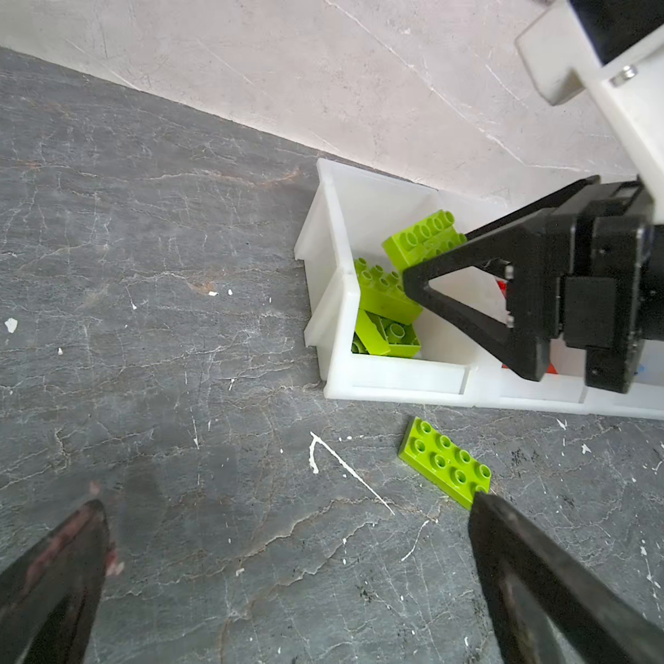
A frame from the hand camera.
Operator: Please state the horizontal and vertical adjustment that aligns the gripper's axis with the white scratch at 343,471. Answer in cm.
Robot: right 3.4 cm, down 10.6 cm
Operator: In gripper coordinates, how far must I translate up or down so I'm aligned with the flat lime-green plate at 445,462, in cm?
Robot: down 11.4 cm
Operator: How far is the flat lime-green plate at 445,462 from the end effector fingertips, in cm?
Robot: 20.0 cm
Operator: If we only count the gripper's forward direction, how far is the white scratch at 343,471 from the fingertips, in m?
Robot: 0.113 m
